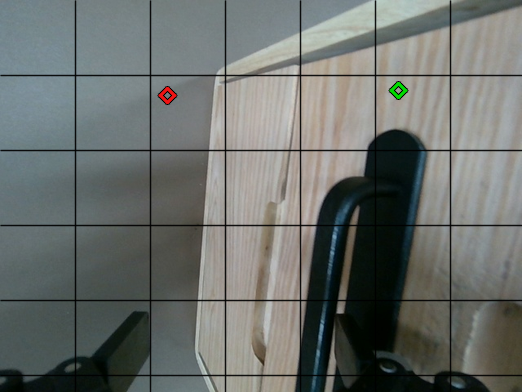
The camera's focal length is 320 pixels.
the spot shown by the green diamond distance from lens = 0.139 meters
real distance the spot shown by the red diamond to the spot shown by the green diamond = 0.251 meters
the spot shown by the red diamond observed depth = 0.325 meters
